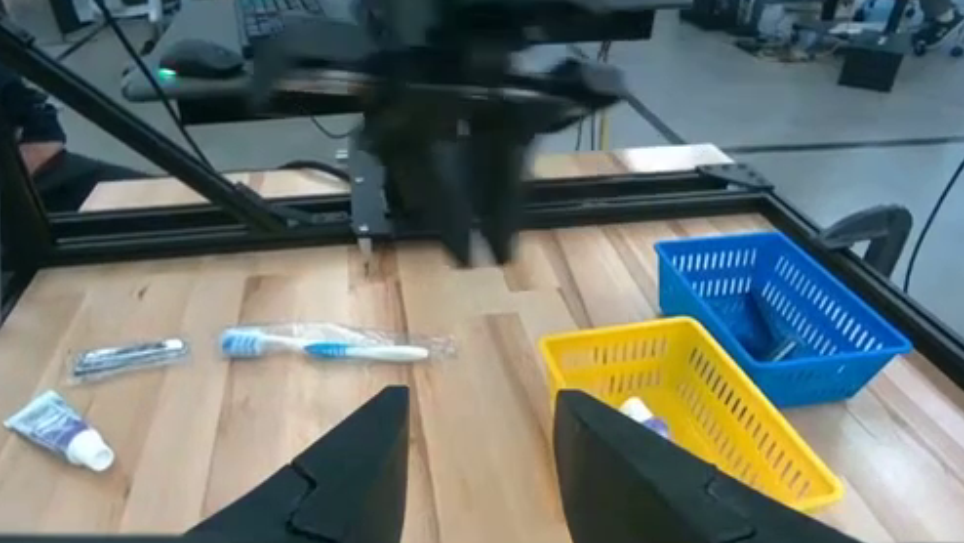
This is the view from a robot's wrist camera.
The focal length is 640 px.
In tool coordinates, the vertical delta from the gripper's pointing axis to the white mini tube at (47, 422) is 16cm down.
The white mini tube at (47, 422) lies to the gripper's left.
